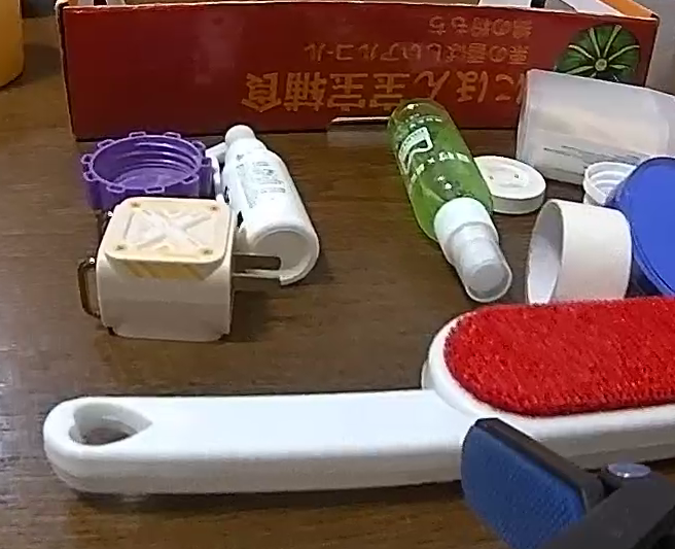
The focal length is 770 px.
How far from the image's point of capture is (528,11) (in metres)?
0.38

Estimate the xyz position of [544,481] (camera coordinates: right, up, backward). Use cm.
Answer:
(3.3, -3.2, -11.4)

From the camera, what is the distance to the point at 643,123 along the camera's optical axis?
13.63 inches

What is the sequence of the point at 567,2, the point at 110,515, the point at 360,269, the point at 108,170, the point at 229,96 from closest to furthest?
the point at 110,515 → the point at 360,269 → the point at 108,170 → the point at 229,96 → the point at 567,2

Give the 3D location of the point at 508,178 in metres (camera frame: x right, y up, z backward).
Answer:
(0.080, 0.043, -0.348)

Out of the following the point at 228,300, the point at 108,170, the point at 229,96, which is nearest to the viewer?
the point at 228,300

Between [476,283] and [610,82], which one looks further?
[610,82]

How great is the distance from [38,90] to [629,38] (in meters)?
0.34

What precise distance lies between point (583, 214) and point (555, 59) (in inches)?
7.04

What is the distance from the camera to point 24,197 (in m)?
0.32

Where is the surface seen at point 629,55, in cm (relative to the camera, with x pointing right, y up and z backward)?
(17.0, 12.1, -40.6)

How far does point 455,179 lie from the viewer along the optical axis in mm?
301

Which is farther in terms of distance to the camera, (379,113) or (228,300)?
(379,113)

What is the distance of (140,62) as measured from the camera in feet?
1.14

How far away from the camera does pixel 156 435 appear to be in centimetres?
18.5

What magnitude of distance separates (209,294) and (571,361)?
0.11m

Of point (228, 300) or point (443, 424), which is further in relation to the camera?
point (228, 300)

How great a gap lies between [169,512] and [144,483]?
0.01m

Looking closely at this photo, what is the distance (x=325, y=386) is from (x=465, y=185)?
10.5 cm

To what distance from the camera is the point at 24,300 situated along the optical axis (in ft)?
0.86

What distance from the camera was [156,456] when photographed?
181mm

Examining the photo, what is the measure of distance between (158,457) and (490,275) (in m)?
0.14

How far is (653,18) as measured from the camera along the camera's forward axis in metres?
0.40
